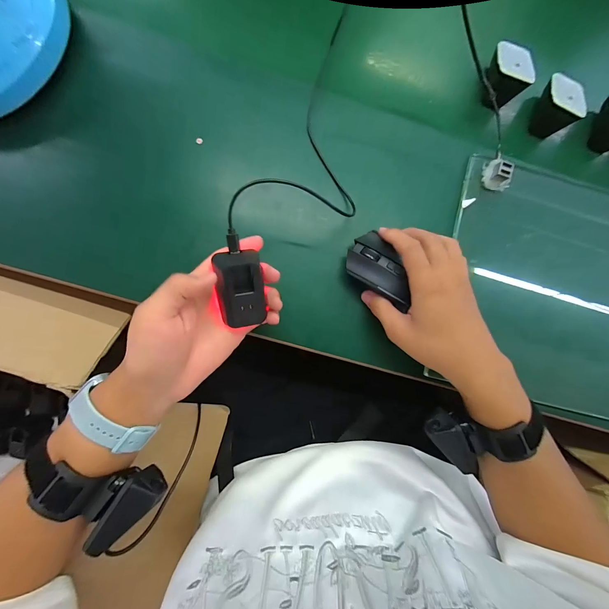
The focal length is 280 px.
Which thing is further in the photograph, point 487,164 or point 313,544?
point 487,164

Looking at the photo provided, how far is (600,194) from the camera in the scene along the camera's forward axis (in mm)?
445

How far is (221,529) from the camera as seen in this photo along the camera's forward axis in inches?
11.14

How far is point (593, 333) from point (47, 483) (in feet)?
2.250

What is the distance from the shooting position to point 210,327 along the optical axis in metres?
0.260

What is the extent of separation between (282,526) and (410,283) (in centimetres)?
27.5

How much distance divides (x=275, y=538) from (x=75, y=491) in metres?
0.179

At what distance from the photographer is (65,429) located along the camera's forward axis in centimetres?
22.8

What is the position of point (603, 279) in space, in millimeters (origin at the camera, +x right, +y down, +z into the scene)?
(474, -40, 451)

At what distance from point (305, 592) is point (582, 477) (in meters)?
0.452

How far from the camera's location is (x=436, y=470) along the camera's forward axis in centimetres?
35.9

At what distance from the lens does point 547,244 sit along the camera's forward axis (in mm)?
540

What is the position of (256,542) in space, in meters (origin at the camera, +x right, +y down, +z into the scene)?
(-0.046, 0.229, 0.274)

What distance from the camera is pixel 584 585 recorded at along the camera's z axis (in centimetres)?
22.1

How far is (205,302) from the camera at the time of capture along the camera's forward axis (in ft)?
0.828

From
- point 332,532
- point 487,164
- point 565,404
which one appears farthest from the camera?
point 565,404

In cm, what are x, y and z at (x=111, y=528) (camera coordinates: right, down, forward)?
(-16.0, 18.6, 23.6)

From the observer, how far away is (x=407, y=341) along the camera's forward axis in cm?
28.0

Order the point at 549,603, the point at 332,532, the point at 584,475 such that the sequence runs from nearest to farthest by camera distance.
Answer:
the point at 549,603 < the point at 332,532 < the point at 584,475

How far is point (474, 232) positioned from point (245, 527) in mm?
701

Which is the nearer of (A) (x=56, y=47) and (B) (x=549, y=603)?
(B) (x=549, y=603)

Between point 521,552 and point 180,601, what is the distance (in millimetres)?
303

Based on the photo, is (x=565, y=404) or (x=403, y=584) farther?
(x=565, y=404)
